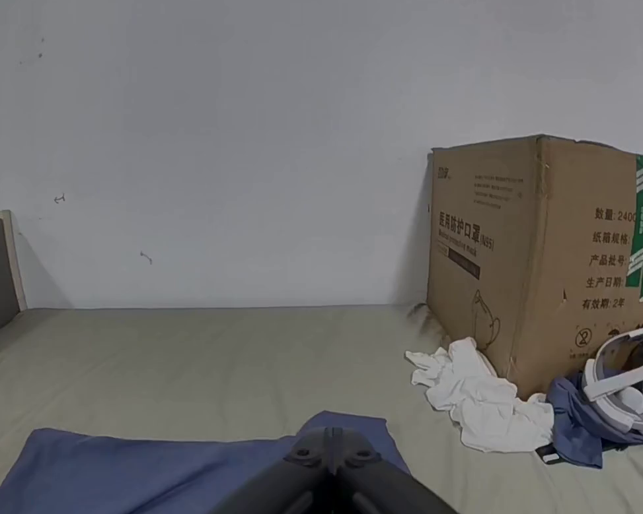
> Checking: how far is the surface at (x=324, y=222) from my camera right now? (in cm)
Approx. 116.0 cm.
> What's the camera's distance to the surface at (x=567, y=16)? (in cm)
Approx. 99.5 cm.
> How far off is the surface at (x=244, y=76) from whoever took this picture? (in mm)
Approx. 1054 mm.
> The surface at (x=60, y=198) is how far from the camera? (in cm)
Approx. 111.7 cm.
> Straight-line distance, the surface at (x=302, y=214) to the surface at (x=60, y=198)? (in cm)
Approx. 86.5 cm.
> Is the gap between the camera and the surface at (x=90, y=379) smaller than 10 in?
No.
